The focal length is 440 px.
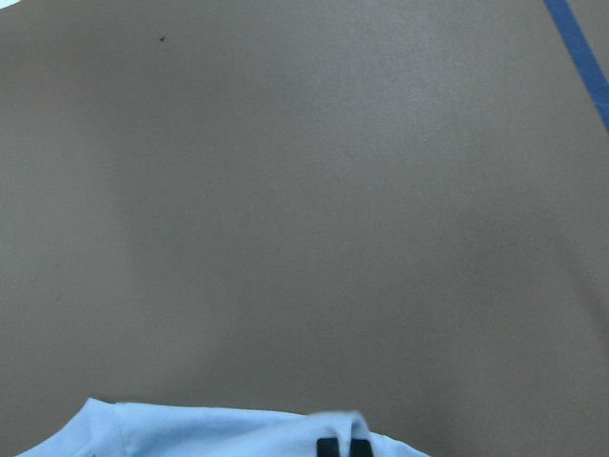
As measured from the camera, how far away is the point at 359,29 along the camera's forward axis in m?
0.255

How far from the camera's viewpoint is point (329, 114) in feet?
0.826

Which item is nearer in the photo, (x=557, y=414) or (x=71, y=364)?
(x=557, y=414)

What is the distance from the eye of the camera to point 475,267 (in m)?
0.223

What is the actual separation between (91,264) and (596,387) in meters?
0.280

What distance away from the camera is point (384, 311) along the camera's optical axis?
23.0cm

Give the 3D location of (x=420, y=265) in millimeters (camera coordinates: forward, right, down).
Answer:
(229, 60, 20)

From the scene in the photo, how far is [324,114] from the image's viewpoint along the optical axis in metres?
0.252

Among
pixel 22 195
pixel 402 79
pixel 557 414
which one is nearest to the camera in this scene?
pixel 557 414

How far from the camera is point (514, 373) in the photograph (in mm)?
212

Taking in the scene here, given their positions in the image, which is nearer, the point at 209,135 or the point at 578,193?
the point at 578,193

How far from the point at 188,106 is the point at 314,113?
8.0 cm

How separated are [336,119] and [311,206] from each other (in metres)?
0.052

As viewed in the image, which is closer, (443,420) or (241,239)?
(443,420)

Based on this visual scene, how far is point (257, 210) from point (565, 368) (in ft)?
0.574

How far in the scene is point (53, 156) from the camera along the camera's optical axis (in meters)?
0.287

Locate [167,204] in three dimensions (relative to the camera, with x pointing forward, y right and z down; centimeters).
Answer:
(26.5, -8.3, -1.4)

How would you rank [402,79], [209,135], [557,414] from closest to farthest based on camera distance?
[557,414], [402,79], [209,135]

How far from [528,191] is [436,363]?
0.098 meters

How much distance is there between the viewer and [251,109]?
263mm

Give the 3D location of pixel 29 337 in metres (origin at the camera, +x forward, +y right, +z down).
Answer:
(0.272, -0.171, 0.069)

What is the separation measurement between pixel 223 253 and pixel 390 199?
0.100m

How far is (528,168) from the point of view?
0.737 ft
